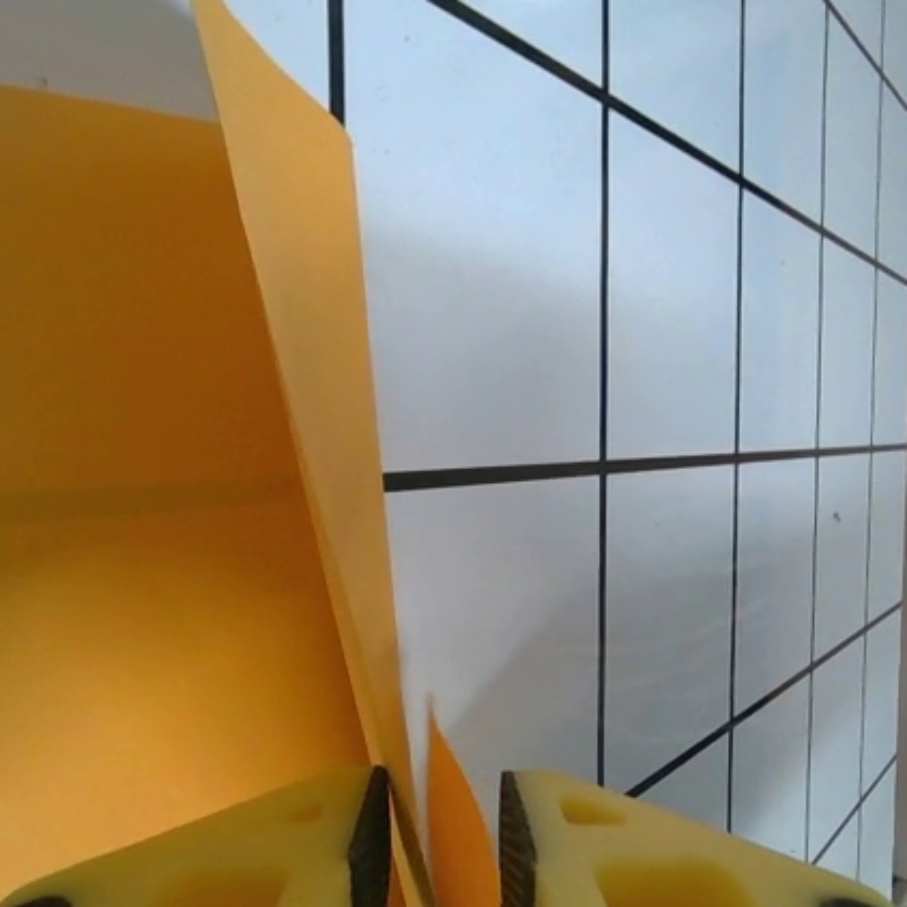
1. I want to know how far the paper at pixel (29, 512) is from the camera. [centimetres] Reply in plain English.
The distance from the camera to the paper at pixel (29, 512) comes out to 11.5 centimeters.
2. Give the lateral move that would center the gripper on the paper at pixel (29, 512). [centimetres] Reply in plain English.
Seen from the wrist camera, the paper at pixel (29, 512) is offset from the fingertips by 5.6 centimeters to the left.
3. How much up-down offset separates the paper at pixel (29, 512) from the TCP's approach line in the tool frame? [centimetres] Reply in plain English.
Looking through the wrist camera, the vertical separation between the gripper's forward line and the paper at pixel (29, 512) is 1.9 centimeters up.
